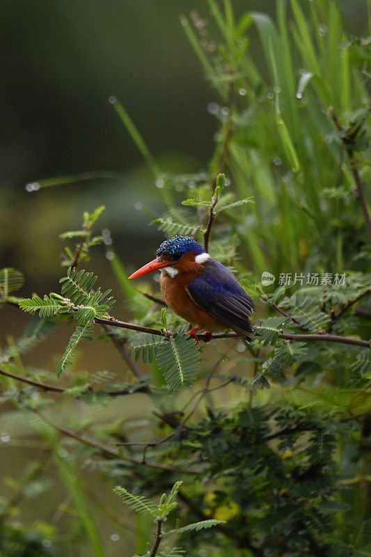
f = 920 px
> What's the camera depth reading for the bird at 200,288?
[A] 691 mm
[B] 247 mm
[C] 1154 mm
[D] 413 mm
[A] 691 mm
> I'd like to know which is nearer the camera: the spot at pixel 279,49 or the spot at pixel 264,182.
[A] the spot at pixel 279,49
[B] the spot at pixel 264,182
[A] the spot at pixel 279,49
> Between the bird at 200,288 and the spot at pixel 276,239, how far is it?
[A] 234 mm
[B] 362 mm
[A] 234 mm
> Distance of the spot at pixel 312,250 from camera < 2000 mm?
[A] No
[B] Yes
[B] Yes
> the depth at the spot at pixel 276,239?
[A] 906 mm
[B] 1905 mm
[A] 906 mm
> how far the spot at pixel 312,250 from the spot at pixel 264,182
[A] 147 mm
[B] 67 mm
[A] 147 mm
